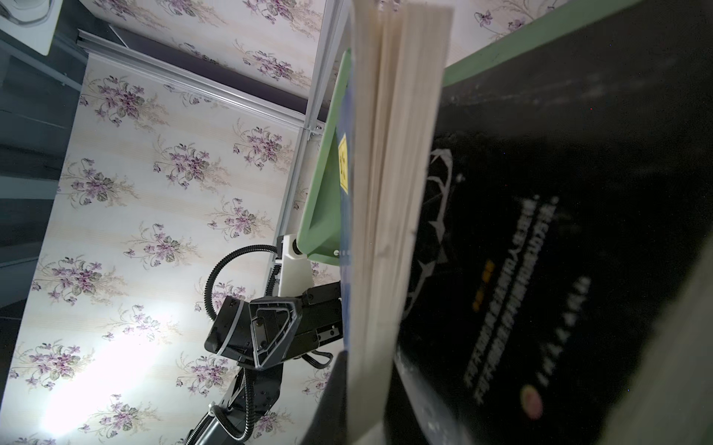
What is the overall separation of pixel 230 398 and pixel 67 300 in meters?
0.636

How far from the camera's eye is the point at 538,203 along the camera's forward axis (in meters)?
0.069

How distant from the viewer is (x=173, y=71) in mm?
664

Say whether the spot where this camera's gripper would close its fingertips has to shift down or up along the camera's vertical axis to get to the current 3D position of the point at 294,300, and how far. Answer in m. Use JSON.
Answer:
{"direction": "down", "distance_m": 0.020}

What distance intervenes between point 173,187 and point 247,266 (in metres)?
0.294

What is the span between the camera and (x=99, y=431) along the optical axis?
2.240 feet

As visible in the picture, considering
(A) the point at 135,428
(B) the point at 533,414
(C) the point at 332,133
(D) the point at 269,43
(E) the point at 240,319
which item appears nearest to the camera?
(B) the point at 533,414

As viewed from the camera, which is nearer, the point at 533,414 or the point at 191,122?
the point at 533,414

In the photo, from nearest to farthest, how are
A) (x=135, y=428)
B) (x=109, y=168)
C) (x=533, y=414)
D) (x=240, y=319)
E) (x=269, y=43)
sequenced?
(x=533, y=414) → (x=240, y=319) → (x=269, y=43) → (x=109, y=168) → (x=135, y=428)

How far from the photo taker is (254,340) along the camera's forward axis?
0.263 metres

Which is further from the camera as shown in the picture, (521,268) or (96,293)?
(96,293)

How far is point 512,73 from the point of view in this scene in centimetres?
8.8

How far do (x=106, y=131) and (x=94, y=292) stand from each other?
1.317 ft

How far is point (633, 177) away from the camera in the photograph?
49 millimetres

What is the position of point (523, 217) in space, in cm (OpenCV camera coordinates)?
(4.7, -0.1, 7.3)

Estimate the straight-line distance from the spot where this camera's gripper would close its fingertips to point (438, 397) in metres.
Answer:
0.033

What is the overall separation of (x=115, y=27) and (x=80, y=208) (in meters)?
0.452

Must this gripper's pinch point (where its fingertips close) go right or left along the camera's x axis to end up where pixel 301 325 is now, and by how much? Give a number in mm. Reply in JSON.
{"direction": "left", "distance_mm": 71}

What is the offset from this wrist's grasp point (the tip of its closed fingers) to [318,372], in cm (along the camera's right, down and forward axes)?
(-14.4, 43.5, 75.6)

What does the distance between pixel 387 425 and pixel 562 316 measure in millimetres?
49

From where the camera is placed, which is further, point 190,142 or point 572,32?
point 190,142

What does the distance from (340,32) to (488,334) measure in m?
0.382

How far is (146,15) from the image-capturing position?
57.3 cm

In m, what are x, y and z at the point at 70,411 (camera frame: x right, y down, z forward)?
(-0.769, 0.472, 0.661)

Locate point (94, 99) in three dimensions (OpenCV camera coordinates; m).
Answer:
(-0.686, -0.292, 0.644)

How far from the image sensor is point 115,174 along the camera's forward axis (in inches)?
26.31

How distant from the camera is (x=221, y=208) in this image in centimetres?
74.6
